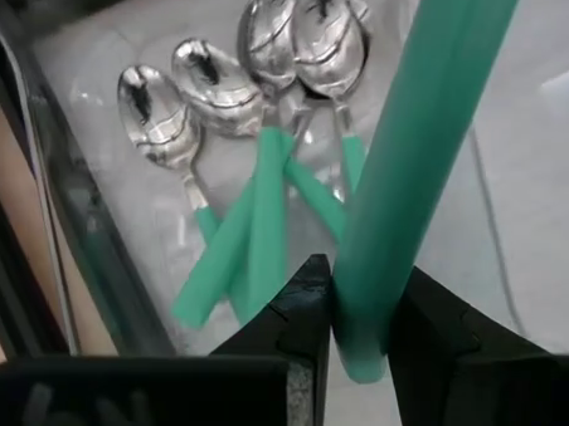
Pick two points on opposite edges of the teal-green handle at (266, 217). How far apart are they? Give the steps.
Real size ≈ 1.6 cm
Edge pixels: (252, 217), (283, 219)
Size in pixels = √((283 − 252)² + (219 − 217)²) = 31 px
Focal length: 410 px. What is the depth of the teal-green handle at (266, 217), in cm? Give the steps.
Distance = focal length × real size ÷ size in pixels = 410 × 1.6 ÷ 31 = 21.2 cm
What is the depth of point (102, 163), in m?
0.235
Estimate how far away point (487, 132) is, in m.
0.241
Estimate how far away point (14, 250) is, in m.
0.230
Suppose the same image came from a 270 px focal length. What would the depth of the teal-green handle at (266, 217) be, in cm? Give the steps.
Distance = focal length × real size ÷ size in pixels = 270 × 1.6 ÷ 31 = 13.9 cm
